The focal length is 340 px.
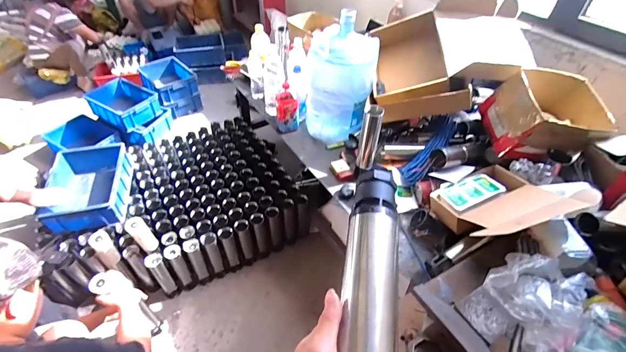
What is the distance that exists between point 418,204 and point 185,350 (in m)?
1.179

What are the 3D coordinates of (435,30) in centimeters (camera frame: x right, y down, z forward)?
(50.5, -60.1, 138.3)

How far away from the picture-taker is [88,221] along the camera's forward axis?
1.482m

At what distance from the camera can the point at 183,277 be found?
1588 mm

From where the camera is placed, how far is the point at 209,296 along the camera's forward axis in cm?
160.9

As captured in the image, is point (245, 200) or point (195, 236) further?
point (245, 200)

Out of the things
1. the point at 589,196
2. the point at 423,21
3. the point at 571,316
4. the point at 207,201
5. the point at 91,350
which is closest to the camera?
the point at 571,316

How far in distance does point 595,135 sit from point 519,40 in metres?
0.500

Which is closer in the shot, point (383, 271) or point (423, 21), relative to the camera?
point (383, 271)

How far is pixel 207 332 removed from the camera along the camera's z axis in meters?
1.515

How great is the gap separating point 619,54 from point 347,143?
1.175 m

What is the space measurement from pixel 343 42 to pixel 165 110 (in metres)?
1.748

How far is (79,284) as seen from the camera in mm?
1603

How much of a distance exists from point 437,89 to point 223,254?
1.207 metres

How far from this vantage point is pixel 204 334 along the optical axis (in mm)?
1511

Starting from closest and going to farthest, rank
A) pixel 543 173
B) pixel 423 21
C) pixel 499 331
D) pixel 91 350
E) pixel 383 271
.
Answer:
1. pixel 383 271
2. pixel 499 331
3. pixel 91 350
4. pixel 543 173
5. pixel 423 21

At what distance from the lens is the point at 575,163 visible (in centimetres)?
111.7

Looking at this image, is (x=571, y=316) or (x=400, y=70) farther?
(x=400, y=70)

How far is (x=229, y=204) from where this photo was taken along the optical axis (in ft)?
5.462

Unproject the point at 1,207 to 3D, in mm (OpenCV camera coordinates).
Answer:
(-1737, 174, 1871)

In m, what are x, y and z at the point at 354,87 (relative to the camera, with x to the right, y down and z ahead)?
(0.169, -0.357, 1.355)

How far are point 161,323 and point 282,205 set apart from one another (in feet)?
2.471

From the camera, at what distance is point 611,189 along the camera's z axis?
101.5 centimetres
